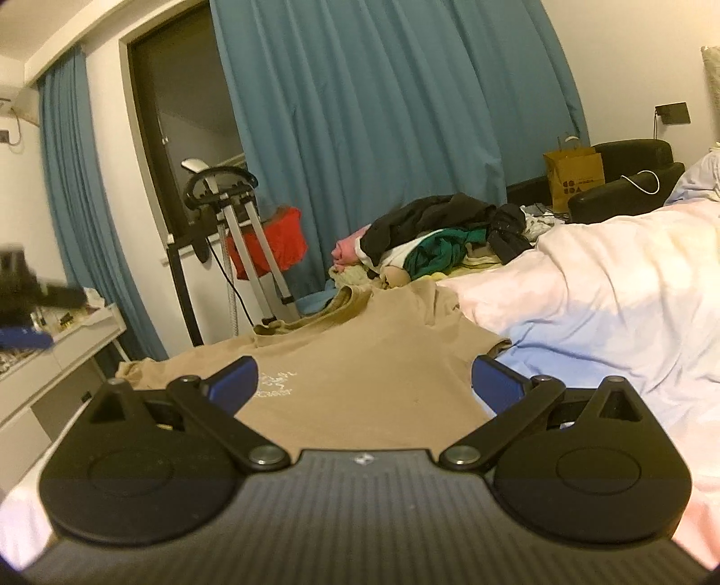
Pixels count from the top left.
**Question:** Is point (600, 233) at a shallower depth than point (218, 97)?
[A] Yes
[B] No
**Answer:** [A] Yes

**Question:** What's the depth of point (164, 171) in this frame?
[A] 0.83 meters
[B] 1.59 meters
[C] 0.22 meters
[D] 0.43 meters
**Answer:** [B] 1.59 meters

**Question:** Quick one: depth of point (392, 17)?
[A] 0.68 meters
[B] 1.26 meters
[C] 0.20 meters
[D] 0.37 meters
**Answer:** [B] 1.26 meters

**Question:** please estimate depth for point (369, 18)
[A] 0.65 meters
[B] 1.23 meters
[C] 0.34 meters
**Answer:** [B] 1.23 meters

